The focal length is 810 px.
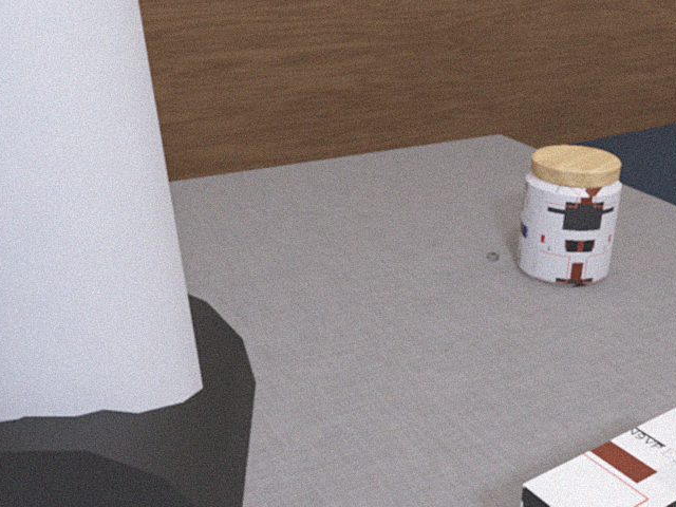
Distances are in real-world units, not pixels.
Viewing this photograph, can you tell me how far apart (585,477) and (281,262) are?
1.315ft

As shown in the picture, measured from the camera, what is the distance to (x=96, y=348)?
22.9cm

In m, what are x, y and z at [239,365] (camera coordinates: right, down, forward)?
(-0.037, 0.043, 0.308)

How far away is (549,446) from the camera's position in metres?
0.469

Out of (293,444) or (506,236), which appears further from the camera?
(506,236)

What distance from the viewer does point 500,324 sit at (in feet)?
1.972

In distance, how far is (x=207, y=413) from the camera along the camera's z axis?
266 millimetres

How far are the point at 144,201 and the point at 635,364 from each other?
1.387 feet

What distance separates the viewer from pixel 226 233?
0.758 meters

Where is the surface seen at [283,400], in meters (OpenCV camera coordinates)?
(-0.034, 0.093, 0.511)

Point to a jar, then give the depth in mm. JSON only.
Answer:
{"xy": [569, 216], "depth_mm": 628}

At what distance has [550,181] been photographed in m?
0.629

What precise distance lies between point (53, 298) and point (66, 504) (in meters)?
0.058

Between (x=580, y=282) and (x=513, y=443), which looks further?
(x=580, y=282)

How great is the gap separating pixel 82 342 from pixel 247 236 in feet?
1.734

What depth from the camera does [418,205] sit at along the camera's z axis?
32.66 inches

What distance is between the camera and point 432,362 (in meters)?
0.552

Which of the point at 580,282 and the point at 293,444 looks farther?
the point at 580,282
